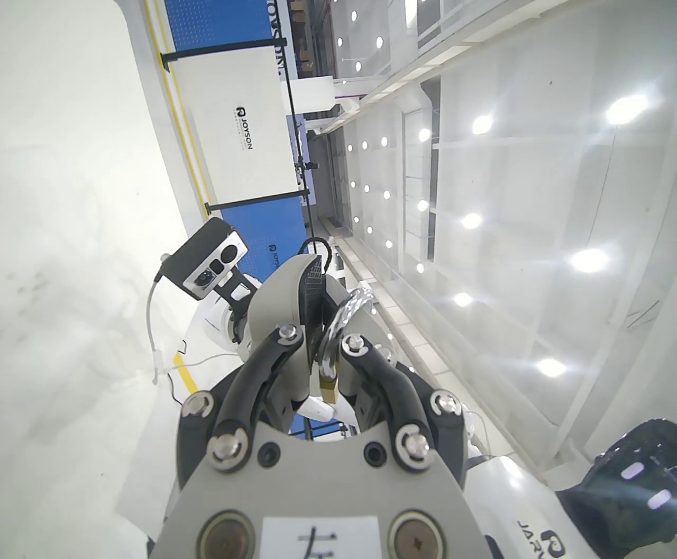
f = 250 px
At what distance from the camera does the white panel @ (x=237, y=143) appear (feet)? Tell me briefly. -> Estimated at 9.0 ft.
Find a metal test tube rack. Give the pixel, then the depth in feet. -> I can't find the metal test tube rack in this picture.
